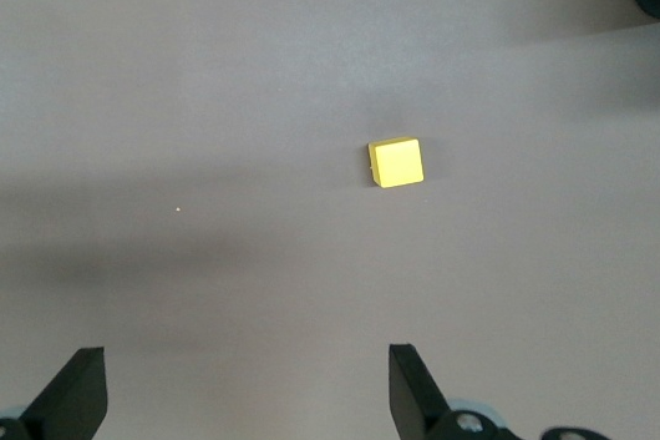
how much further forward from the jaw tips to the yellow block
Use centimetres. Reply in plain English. 39.2 cm.
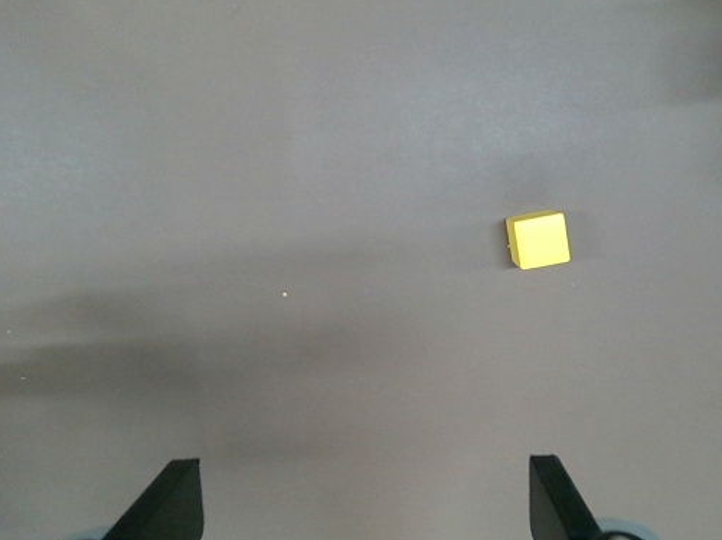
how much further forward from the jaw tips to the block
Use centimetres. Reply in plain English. 39.1 cm.
